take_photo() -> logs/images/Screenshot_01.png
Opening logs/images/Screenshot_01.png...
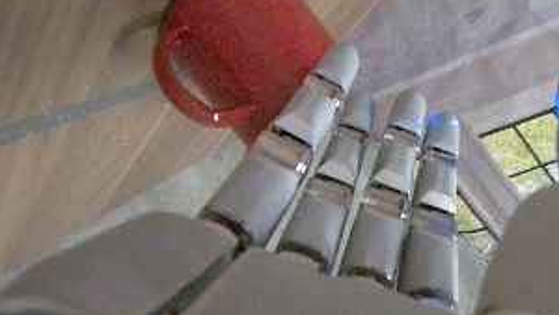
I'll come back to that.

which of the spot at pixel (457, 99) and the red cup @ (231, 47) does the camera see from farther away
the spot at pixel (457, 99)
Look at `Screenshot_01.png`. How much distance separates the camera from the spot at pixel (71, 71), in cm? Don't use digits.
twenty-three centimetres
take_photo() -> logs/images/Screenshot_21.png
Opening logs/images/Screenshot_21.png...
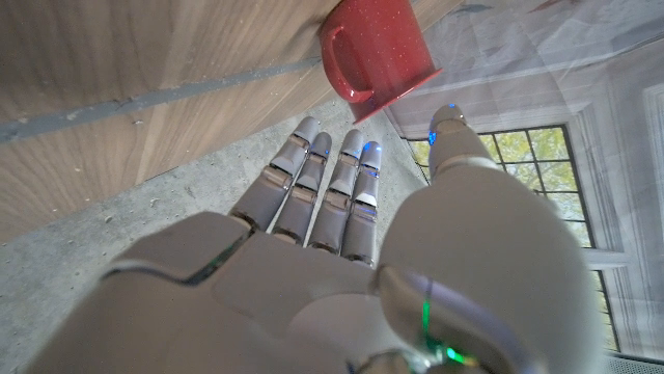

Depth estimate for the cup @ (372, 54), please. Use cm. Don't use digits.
seventeen centimetres
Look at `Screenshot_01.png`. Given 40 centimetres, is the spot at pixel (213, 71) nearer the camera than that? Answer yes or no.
yes
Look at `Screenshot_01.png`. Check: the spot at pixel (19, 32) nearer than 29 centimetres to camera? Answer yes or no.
yes
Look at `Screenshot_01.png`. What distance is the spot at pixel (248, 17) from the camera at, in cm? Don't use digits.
twenty-three centimetres
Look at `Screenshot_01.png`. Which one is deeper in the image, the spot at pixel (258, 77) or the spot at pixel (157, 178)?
the spot at pixel (157, 178)
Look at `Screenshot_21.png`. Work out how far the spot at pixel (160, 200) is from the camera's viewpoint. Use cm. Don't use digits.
thirty-two centimetres
